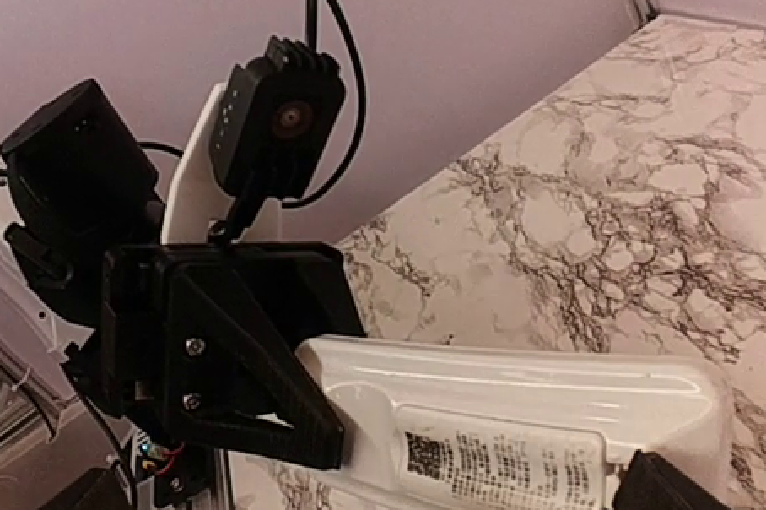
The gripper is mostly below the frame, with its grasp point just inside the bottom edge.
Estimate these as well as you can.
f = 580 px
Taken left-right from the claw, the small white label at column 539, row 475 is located 3cm right.
